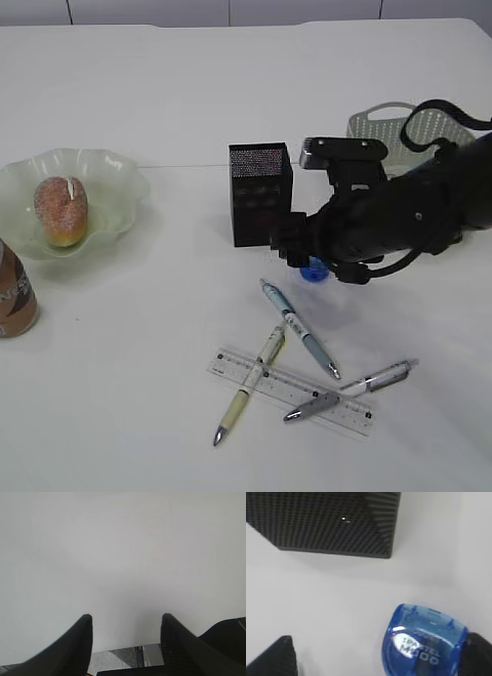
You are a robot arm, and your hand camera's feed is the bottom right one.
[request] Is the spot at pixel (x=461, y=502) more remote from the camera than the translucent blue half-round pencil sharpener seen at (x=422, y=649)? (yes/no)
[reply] Yes.
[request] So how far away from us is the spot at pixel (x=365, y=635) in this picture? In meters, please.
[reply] It's roughly 0.174 meters from the lens.
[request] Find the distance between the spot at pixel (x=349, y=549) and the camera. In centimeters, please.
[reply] Approximately 18.0 centimeters.
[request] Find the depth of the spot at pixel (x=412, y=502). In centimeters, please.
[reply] Somewhere near 19.2 centimeters.
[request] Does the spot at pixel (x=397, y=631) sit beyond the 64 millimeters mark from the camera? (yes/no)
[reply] Yes.
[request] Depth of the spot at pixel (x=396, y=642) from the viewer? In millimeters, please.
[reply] Estimated at 154 millimeters.
